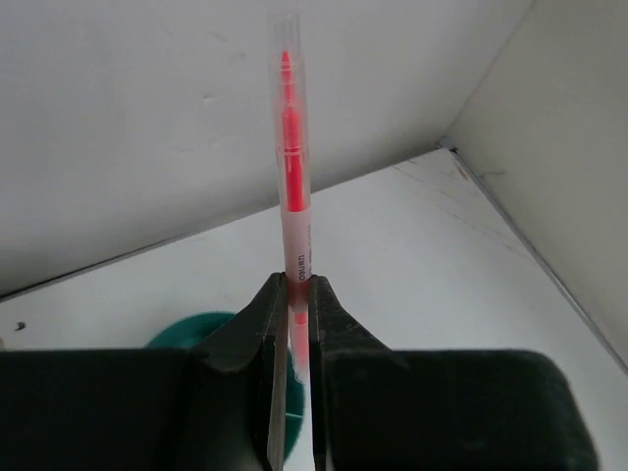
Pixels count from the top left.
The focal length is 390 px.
Operator: Can you tell how far the red core near <292, 186> is from the camera? Reply in plain English.
Robot: It's roughly 11.6 cm from the lens.
Operator: How far would I have to move to get from the red core near <292, 186> to the spot at pixel <562, 276> in a straight line? Reply in plain English.
Robot: Close to 63.5 cm.
Operator: Check whether the distance from the camera to the spot at pixel <26, 180> is below 60 cm. (Y/N)
Robot: Y.
Operator: Is the spot at pixel <36, 160> at less than 20 cm from the camera? (Y/N)
Robot: N.
Operator: how much further back is the spot at pixel <562, 276> compared to the spot at pixel <531, 17>
Reply in plain English.
Robot: Depth difference is 9.0 cm.
Operator: Can you tell how far the spot at pixel <530, 61> is from the camera? Reply in plain English.
Robot: Close to 53.7 cm.
